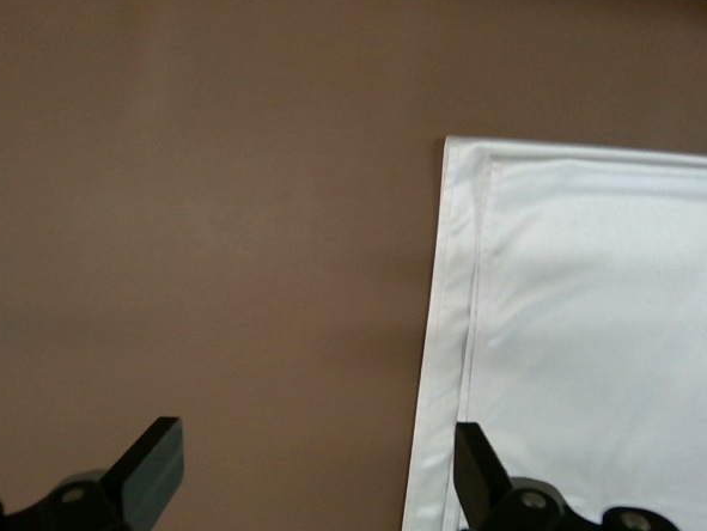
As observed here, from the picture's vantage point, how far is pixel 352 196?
0.46 m

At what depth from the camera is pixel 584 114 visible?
45.7 cm

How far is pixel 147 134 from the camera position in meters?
0.45

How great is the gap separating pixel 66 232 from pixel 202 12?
0.26 m

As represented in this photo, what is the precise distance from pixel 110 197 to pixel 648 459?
1.992 ft

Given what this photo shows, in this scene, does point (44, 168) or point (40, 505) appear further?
point (44, 168)

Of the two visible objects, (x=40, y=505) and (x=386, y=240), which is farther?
(x=386, y=240)

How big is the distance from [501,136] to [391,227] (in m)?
0.14

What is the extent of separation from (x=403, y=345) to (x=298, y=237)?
0.15 metres

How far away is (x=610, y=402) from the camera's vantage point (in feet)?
1.54

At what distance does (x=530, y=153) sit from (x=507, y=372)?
21.9cm

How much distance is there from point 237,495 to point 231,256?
24.6 centimetres

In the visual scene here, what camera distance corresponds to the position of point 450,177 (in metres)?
0.46

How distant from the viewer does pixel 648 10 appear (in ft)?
1.49

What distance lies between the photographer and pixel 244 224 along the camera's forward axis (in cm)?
45.9

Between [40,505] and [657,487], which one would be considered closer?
[40,505]

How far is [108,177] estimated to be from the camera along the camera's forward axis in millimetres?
455

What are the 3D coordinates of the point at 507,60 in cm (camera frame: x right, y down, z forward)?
(15.1, -20.1, 45.4)

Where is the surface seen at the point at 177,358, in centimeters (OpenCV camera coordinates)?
(-17.8, 9.4, 46.4)

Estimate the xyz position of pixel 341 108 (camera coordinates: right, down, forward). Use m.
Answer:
(-0.012, -0.154, 0.455)

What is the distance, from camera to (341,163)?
457mm
